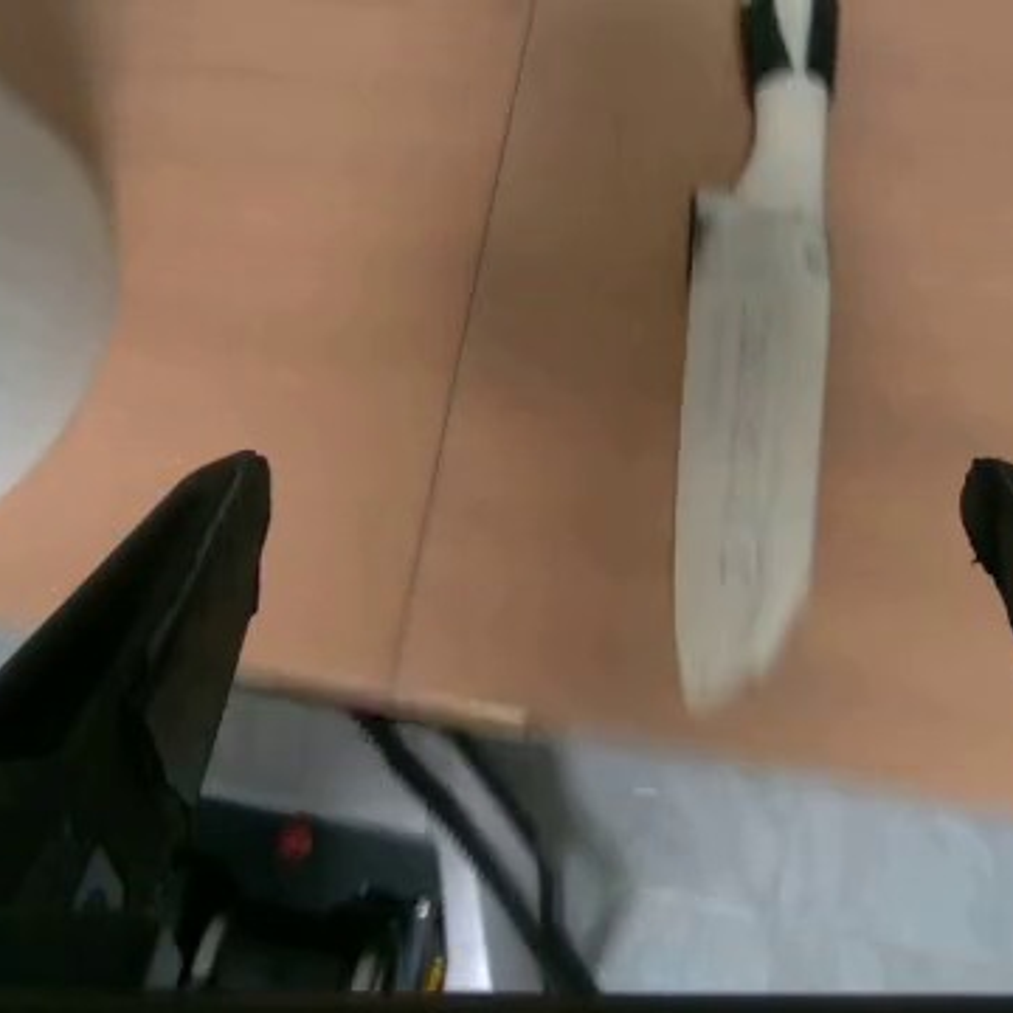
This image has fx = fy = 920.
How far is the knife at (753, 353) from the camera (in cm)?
31.6
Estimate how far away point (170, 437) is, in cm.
32.9
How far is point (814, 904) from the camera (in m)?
1.015
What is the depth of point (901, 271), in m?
0.321
